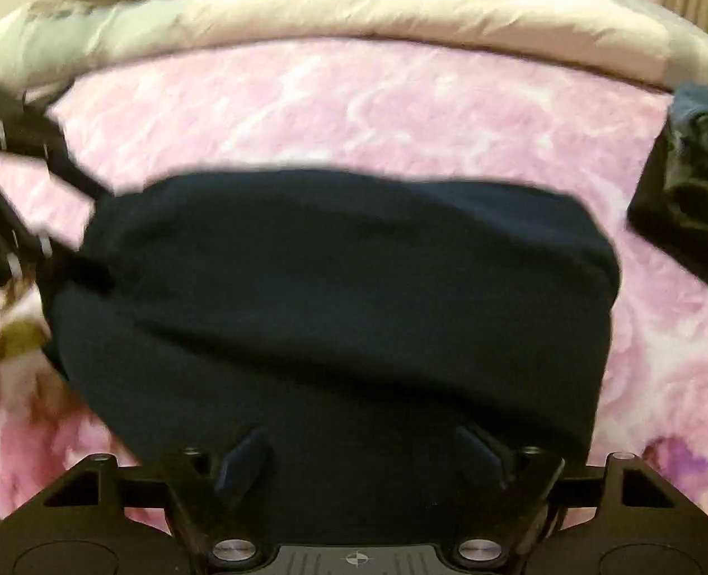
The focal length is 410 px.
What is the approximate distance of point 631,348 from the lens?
233 mm

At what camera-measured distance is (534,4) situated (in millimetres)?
490

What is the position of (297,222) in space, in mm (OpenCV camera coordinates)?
(-27, -31, 199)

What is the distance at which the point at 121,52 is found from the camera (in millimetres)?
708

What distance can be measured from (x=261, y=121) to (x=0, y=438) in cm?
43.2

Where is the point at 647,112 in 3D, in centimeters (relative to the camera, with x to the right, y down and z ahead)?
(44.2, -27.8, 48.5)

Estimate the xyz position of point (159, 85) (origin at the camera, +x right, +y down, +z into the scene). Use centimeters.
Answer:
(-32.2, -34.5, 59.5)

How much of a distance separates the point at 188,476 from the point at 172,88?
669 millimetres

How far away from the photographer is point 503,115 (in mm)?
461

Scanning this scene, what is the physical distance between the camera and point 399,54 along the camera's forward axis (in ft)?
1.883

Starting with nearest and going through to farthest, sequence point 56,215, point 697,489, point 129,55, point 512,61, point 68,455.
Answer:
point 697,489 → point 68,455 → point 56,215 → point 512,61 → point 129,55

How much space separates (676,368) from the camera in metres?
0.219

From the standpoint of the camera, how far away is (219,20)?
0.638 metres

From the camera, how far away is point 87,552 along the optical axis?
0.045 meters

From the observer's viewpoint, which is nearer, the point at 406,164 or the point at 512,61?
the point at 406,164

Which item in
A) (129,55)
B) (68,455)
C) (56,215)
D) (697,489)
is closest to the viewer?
(697,489)

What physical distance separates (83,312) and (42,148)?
12.4 centimetres

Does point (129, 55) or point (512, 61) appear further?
point (129, 55)

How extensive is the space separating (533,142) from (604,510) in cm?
44.7

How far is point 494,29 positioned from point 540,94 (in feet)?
0.451

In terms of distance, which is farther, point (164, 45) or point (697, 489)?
point (164, 45)

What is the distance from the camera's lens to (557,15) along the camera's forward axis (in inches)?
18.98

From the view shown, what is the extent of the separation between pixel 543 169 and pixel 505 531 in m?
0.411
